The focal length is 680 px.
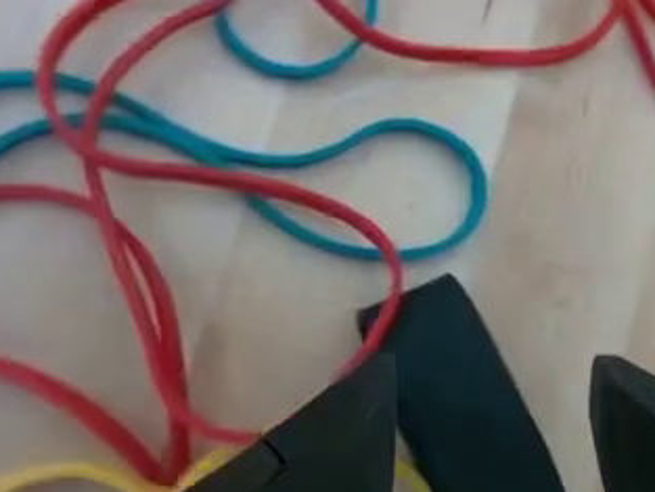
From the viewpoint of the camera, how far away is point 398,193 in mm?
136

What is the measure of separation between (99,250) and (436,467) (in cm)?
6.9

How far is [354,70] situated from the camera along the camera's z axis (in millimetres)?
136

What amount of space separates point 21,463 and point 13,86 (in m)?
0.061

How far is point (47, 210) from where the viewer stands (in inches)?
4.76

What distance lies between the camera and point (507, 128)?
14.3cm

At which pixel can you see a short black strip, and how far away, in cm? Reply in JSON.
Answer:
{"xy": [461, 430], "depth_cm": 11.6}

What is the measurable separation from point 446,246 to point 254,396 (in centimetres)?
4.7

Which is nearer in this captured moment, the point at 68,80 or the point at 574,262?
the point at 68,80

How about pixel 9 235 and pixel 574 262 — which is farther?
pixel 574 262

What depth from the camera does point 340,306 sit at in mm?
131

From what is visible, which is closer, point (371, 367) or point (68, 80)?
point (371, 367)

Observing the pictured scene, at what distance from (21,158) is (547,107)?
10.3 cm

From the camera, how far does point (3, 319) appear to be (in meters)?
0.118

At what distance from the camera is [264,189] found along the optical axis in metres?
0.125

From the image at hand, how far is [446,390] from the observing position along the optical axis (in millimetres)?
117

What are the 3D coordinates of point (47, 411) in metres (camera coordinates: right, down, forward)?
(-0.045, 0.027, 0.118)

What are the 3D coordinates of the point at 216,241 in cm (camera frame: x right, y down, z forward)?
(-1.9, -0.1, 12.6)
